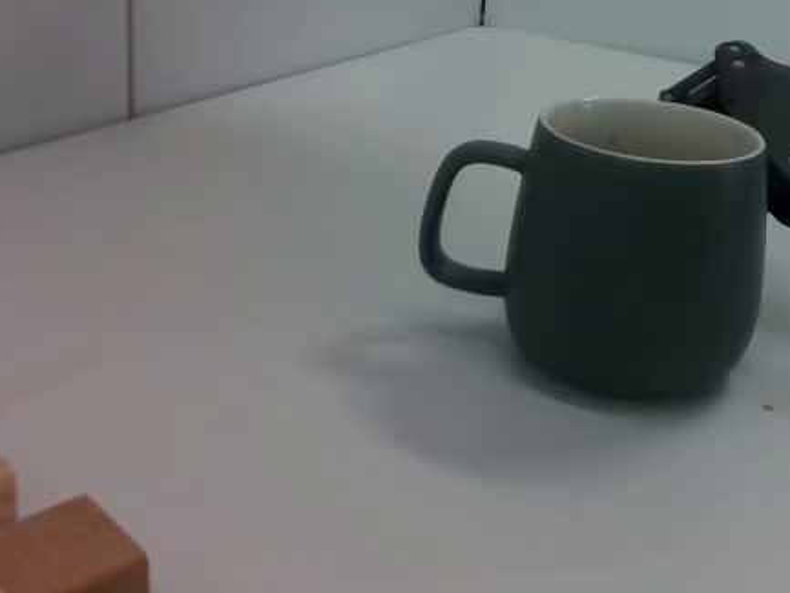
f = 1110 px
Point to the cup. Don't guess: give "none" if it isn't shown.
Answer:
(637, 269)
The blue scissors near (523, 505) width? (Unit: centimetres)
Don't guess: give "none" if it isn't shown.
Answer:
none
